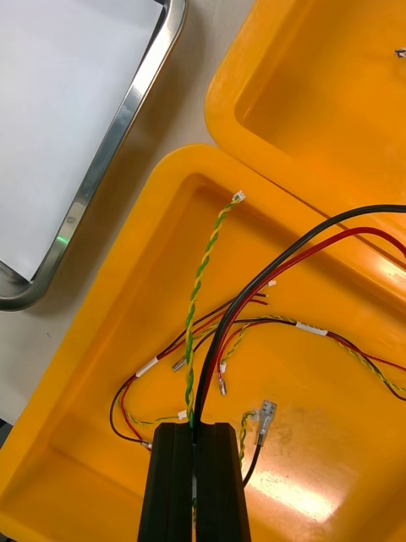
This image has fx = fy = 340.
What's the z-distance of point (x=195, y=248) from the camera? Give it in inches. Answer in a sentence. Measured from the camera, point (x=195, y=248) is 9.8 inches away.
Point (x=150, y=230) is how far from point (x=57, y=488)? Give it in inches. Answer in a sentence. From point (x=57, y=488) to point (x=150, y=230) it is 9.4 inches.
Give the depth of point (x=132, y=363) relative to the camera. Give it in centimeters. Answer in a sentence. Measured from the camera, point (x=132, y=363) is 27.5 centimeters away.
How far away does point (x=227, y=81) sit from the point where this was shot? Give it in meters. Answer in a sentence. The estimated depth of point (x=227, y=81) from the camera is 0.164 meters.
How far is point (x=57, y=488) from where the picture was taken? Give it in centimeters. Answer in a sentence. The estimated depth of point (x=57, y=488) from the camera is 27.4 centimeters.
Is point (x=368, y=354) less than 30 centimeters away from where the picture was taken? Yep
